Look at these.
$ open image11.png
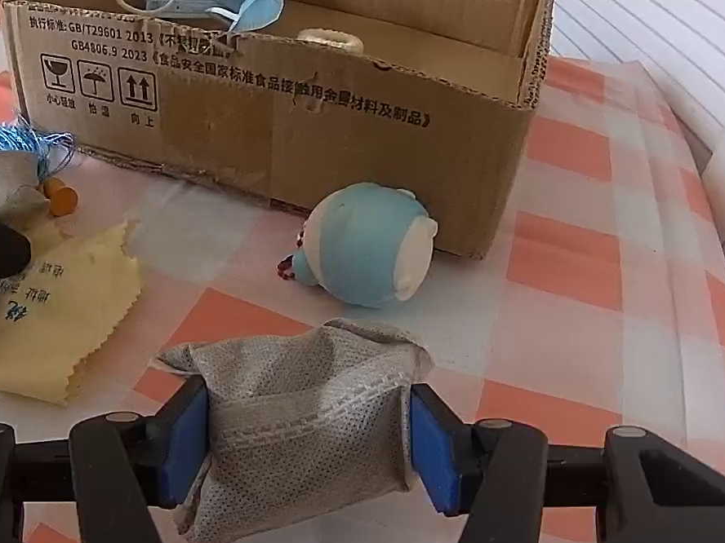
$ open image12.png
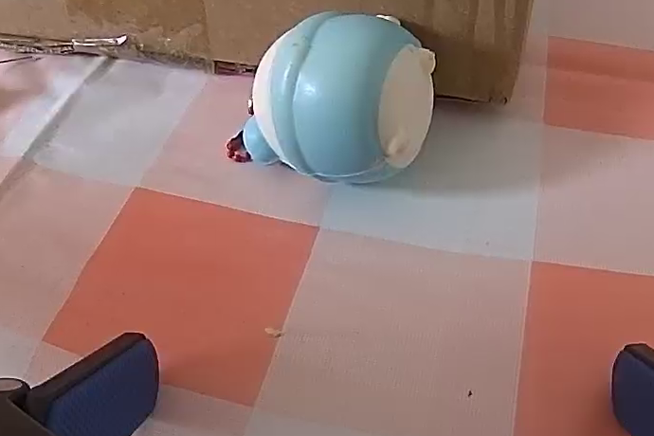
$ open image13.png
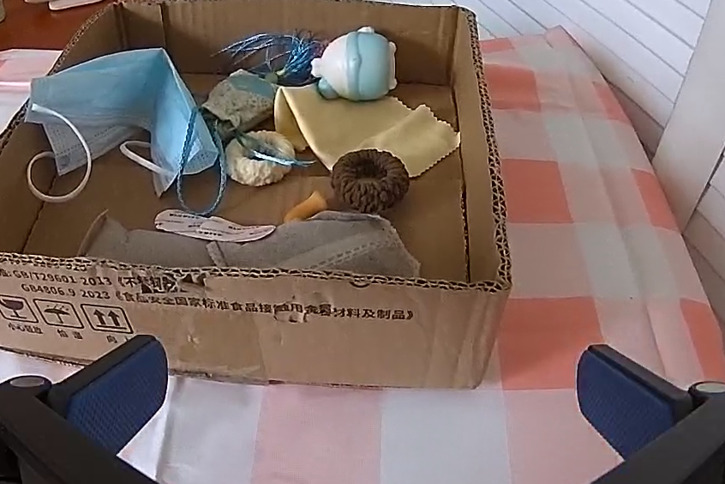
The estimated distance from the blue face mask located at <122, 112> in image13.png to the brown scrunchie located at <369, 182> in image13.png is 0.155 metres.
